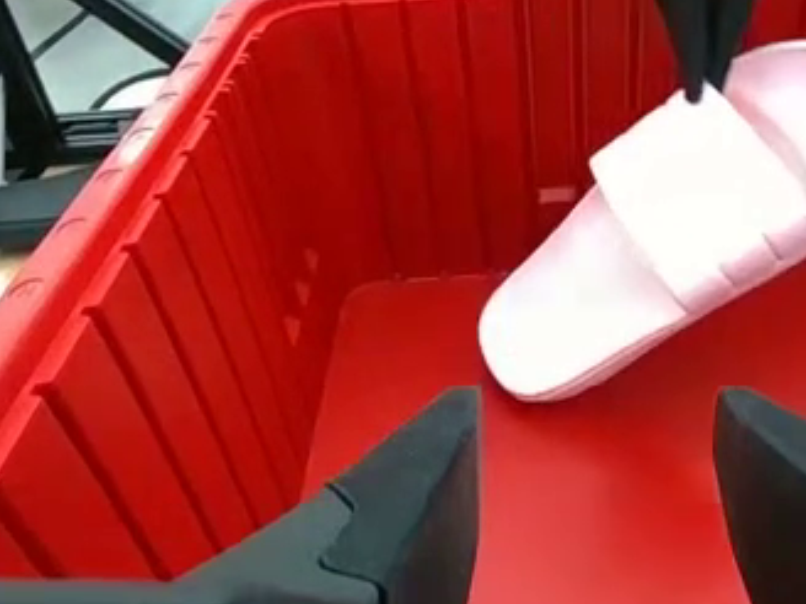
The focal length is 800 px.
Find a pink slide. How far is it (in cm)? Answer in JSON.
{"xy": [743, 175], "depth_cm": 33.5}
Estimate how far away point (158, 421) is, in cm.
25.7
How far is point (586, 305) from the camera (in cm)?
39.9
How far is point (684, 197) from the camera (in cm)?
34.7
